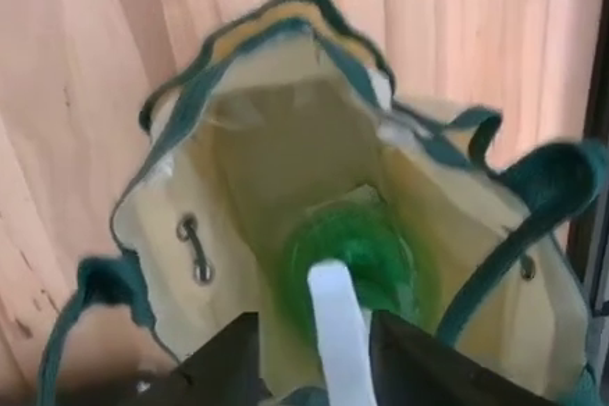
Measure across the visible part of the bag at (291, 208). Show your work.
True span ~ 12.0 cm
Endpoints: (115, 210), (585, 207)
Span in pixels = sqrt((585 - 115)**2 + (210 - 207)**2) = 470 px
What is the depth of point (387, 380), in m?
0.092
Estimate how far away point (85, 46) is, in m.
0.223
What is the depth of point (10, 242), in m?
0.256
